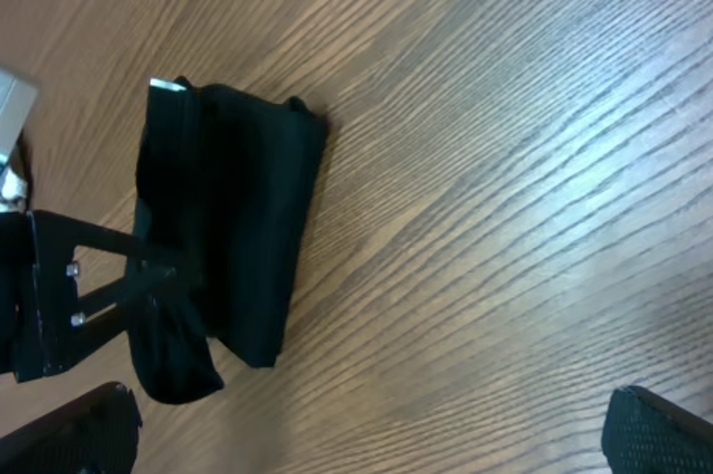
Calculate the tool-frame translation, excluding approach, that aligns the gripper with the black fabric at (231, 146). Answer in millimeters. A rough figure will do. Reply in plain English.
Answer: To line the gripper up with the black fabric at (231, 146) in its own frame, it should move 107 mm to the left and 31 mm down.
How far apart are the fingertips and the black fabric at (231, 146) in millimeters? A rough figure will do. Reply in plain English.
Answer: The distance separating the black fabric at (231, 146) from the fingertips is 320 mm.
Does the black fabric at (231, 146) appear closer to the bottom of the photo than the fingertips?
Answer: No.
